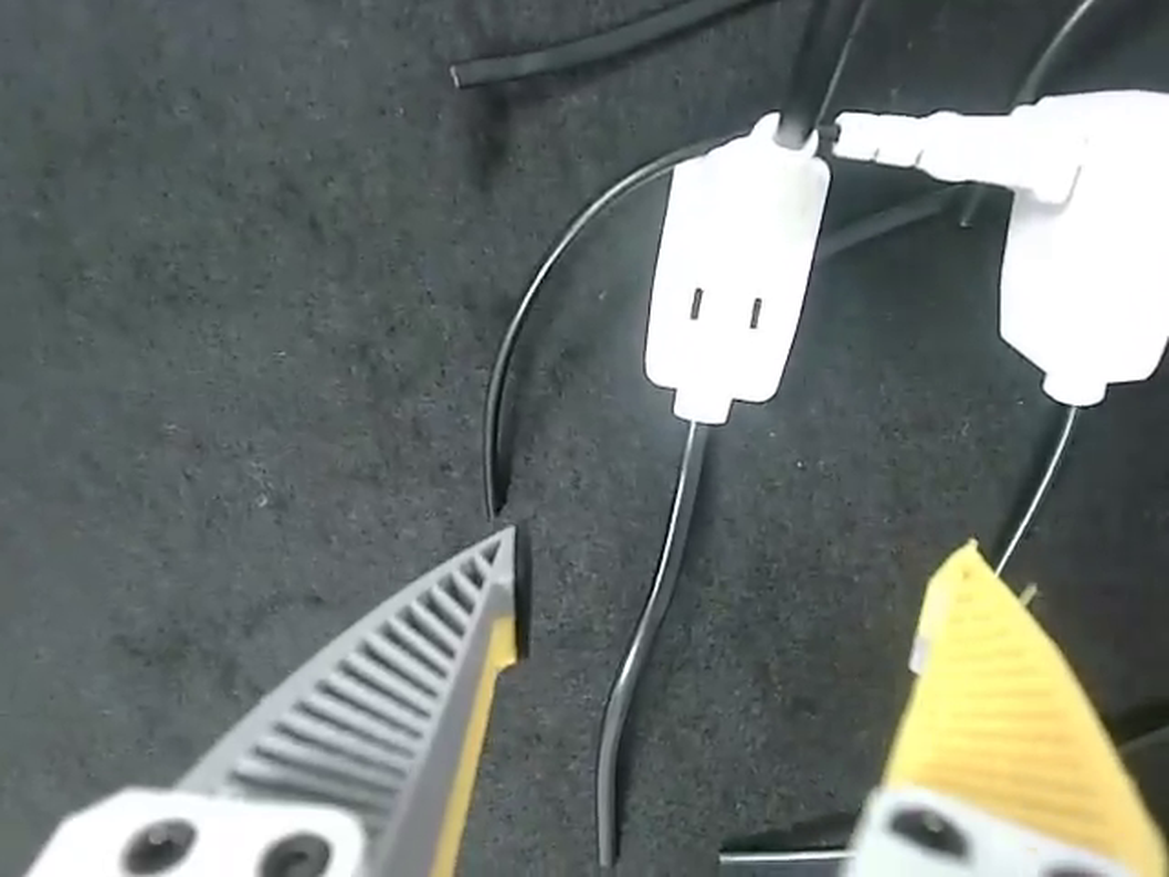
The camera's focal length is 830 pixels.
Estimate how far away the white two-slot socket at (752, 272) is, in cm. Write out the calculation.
Real span ≈ 3.0 cm
Edges: (660, 252), (807, 284)
Span in the image = √((807 - 660)² + (284 - 252)²) = 150 px
Depth = focal length × real span / span in the image = 830 × 3.0 / 150 = 16.6 cm
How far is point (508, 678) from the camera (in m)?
0.22
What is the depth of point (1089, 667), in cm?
19.7
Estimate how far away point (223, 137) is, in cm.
19.5
